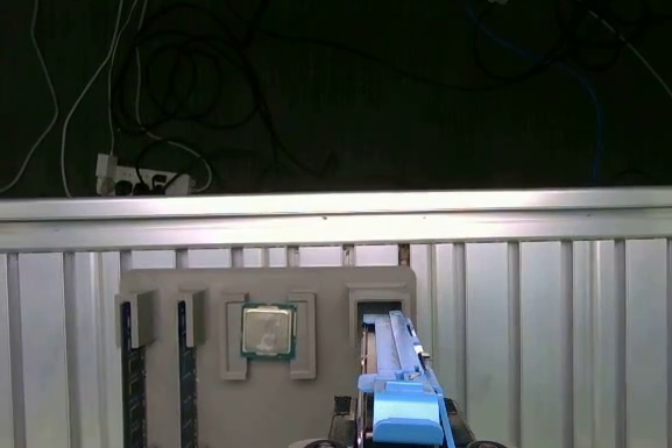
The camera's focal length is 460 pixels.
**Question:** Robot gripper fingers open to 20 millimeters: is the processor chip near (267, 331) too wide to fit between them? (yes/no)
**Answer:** yes

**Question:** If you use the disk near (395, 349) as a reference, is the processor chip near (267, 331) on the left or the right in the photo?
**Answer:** left

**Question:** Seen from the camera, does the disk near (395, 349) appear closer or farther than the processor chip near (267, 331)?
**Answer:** closer

